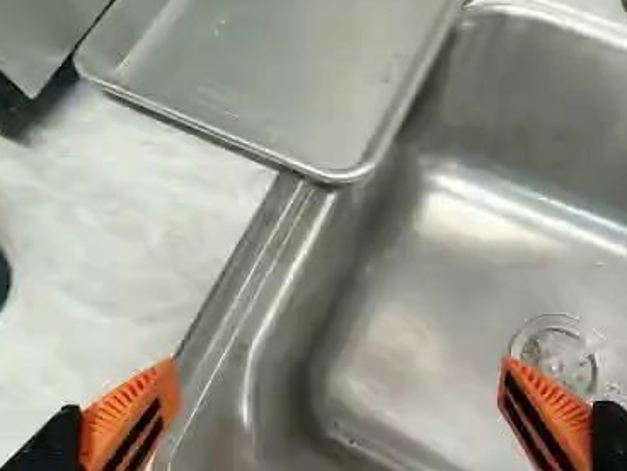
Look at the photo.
### Please compute the straight-line distance between the surface at (559,154) and the shallow silver metal tray at pixel (304,12). In metres, please. Digits only.
0.276

### From where the camera stands, is the shallow silver metal tray at pixel (304,12) or the surface at (154,465) closer?
surface at (154,465)

### Camera distance of the surface at (479,277)? In metres, please. Digits only.
0.435

### How far is it from the surface at (469,325) over to the steel sink at pixel (442,362)? In metres, please. Digits only.
0.051

### Along the viewing direction, how far away is the steel sink at pixel (442,362)? In metres, please. Digits only.
0.417

### Find the distance between the surface at (232,217) and the camera. In metres, please. Digits only.
0.271

